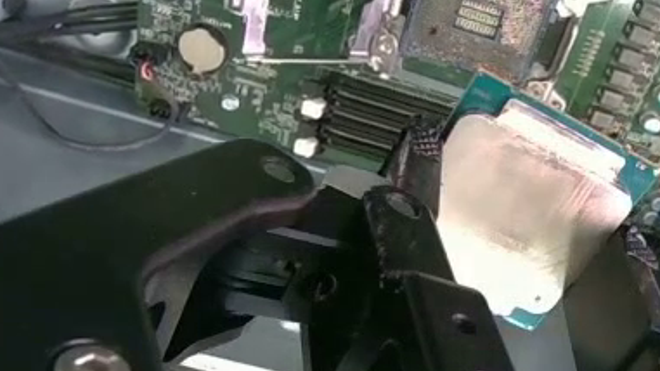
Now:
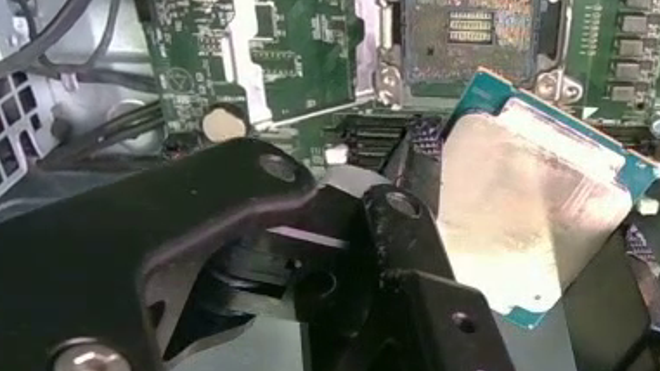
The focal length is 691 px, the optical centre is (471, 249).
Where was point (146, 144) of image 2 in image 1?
[107, 44]
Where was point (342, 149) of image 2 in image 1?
[319, 103]
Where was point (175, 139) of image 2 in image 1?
[145, 47]
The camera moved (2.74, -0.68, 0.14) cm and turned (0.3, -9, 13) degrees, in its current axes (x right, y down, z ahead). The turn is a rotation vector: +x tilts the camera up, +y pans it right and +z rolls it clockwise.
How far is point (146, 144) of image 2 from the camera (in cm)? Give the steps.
In image 1: (107, 44)
Lens distortion: small
Without the rotation = (107, 44) rotated by (-0.3, 9, -13) degrees = (203, 131)
Shift in x = 203 - 146 = 57 px
Pixels from centre = 203 - 471 = -268 px
Depth = (focal length · move right - pixels from centre · move ahead) / shift = (691 · 2.74 - (-268) · 0.14) / 57 = (1893.34 - (-37.52)) / 57 = 1930.86 / 57 = 33.9 cm
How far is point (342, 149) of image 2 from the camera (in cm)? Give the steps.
In image 1: (319, 103)
Lens distortion: small
Without the rotation = (319, 103) rotated by (-0.3, 9, -13) degrees = (402, 135)
Shift in x = 402 - 342 = 60 px
Pixels from centre = 402 - 471 = -69 px
Depth = (focal length · move right - pixels from centre · move ahead) / shift = (691 · 2.74 - (-69) · 0.14) / 60 = (1893.34 - (-9.66)) / 60 = 1903 / 60 = 31.7 cm
